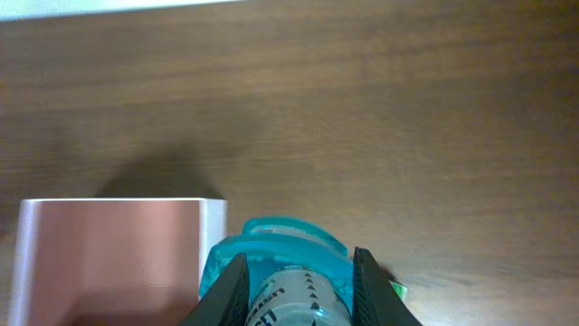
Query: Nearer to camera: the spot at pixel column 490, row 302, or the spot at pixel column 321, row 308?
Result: The spot at pixel column 321, row 308
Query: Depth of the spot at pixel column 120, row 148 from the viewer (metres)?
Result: 0.407 meters
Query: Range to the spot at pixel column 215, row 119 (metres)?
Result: 0.408 meters
